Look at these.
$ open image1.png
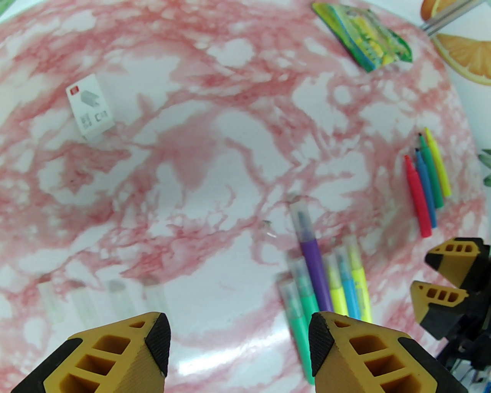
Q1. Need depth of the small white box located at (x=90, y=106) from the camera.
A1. 7.0 inches

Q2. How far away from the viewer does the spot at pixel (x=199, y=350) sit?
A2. 7.6 inches

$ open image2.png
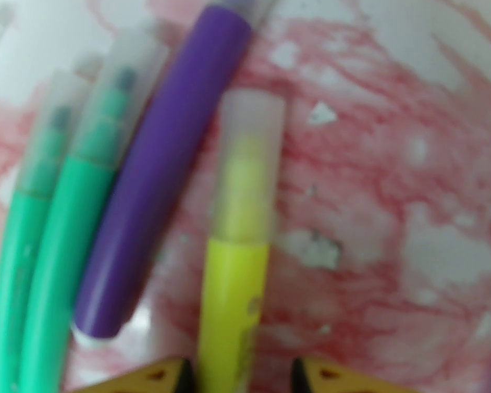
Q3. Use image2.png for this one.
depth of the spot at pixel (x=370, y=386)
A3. 2.7 inches

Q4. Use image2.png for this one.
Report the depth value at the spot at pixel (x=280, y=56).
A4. 3.5 inches

